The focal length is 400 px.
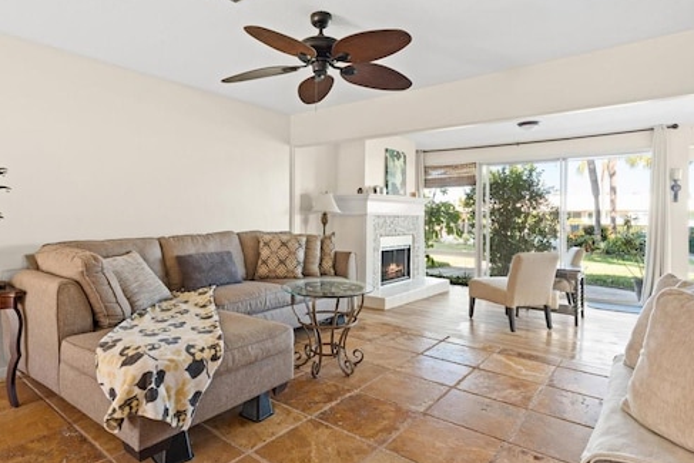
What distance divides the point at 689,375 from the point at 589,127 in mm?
5111

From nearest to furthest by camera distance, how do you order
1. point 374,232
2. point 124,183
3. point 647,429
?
point 647,429
point 124,183
point 374,232

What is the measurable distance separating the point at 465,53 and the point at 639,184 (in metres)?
4.16

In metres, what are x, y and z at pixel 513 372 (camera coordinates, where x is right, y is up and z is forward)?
(1.21, -1.04, 3.05)

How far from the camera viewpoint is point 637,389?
1382 mm

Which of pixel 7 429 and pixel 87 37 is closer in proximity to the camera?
pixel 7 429

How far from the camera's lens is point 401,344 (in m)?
3.63

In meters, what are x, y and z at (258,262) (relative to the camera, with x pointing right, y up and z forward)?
(-0.95, -0.33, 4.17)

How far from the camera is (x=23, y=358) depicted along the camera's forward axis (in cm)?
245

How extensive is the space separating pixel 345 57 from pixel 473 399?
87.3 inches

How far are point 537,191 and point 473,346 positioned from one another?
12.5 ft

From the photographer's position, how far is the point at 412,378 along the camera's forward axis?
2.87m

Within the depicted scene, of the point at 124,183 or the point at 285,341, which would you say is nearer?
the point at 285,341

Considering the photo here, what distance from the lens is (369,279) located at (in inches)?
210

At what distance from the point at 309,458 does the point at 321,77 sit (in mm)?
2129

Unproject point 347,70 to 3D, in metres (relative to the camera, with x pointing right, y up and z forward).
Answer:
(-0.01, 1.01, 2.48)

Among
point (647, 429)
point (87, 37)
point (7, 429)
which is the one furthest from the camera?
point (87, 37)

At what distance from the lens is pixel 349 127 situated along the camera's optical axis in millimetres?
4517

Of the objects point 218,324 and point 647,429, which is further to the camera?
point 218,324

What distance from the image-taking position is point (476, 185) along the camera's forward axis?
6958mm

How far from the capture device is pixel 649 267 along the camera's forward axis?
559 cm

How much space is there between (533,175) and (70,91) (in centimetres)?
626

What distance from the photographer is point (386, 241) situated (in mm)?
5737
